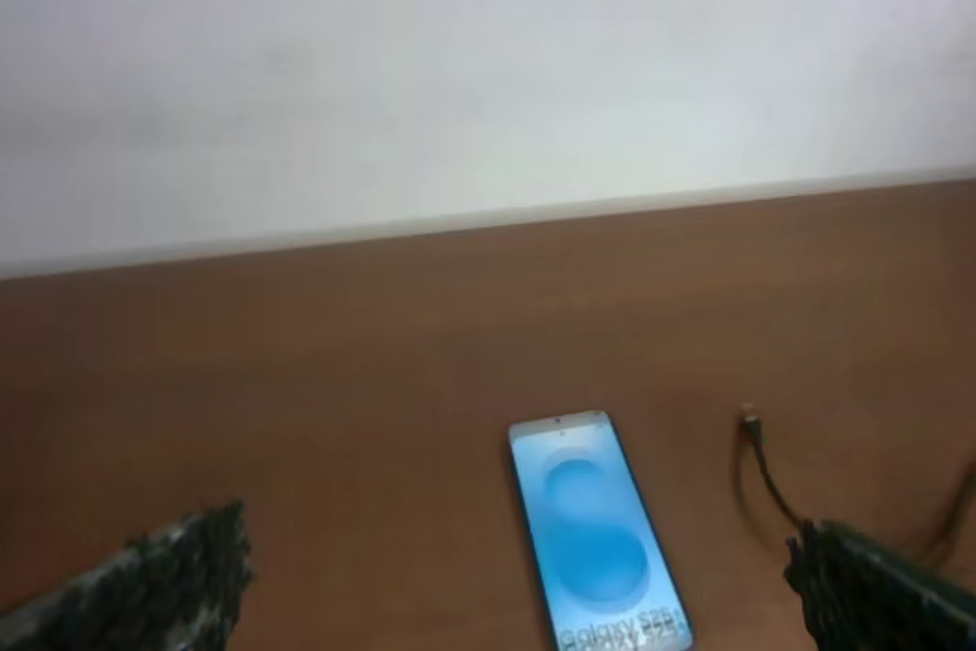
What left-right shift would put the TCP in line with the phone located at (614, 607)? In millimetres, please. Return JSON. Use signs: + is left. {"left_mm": -47}
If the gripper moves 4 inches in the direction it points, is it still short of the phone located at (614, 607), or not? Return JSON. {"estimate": true}
